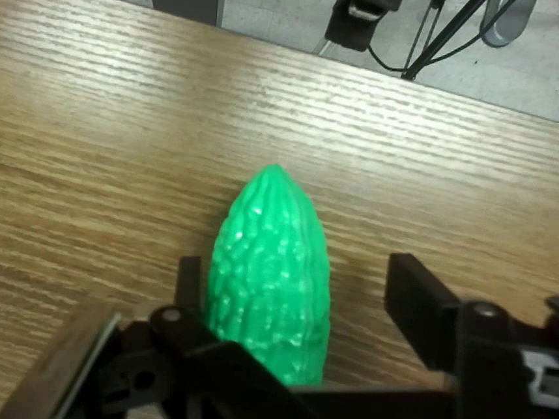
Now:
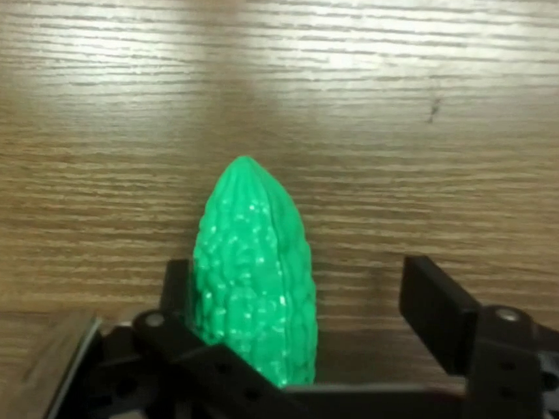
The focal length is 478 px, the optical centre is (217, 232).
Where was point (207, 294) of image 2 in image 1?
moved
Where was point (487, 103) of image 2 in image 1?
out of view
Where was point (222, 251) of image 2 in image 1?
moved
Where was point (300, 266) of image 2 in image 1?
moved
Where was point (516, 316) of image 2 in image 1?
on the gripper
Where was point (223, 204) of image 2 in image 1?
moved
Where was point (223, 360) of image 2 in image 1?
on the gripper
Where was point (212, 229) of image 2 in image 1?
moved
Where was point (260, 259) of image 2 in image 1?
moved
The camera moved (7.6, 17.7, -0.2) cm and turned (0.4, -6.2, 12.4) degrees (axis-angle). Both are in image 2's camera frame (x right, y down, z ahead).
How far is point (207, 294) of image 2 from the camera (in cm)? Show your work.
Same point in image 1: it moved, so can't triangulate
Depth ≈ 16.0 cm
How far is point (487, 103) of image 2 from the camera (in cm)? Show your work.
Same point in image 1: out of view, so can't triangulate
Depth ≈ 19.1 cm
